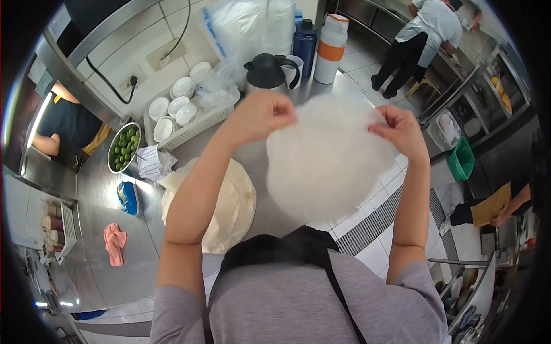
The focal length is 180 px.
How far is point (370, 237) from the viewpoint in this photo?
1.249m

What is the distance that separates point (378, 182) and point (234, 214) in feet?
4.687

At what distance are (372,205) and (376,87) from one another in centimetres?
147.2

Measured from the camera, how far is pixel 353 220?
129.8cm

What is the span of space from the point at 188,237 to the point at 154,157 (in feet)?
0.977

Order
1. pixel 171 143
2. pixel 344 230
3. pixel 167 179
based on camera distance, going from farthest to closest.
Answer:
1. pixel 344 230
2. pixel 171 143
3. pixel 167 179

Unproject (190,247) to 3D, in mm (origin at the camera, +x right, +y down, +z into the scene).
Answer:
(-137, 120, 240)

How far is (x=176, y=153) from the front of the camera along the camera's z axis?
0.528m

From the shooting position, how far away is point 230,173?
0.457m

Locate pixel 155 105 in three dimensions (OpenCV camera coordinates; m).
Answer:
(-0.383, -0.212, 0.436)

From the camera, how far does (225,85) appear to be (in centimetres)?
42.5

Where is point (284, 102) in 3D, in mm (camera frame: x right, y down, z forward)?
(13, -104, 249)

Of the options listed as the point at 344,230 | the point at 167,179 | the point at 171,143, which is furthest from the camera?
the point at 344,230

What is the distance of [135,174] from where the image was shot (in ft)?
1.568

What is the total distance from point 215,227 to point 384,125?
1.367 feet

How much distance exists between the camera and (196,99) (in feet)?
1.584

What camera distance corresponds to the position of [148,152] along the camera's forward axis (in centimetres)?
39.9

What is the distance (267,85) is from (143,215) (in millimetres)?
559

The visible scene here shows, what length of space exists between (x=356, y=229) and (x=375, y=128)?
4.135 feet

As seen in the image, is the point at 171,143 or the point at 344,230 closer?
the point at 171,143

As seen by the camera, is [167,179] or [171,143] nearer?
[167,179]

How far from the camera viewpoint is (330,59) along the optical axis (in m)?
0.471

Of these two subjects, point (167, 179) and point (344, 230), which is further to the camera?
point (344, 230)
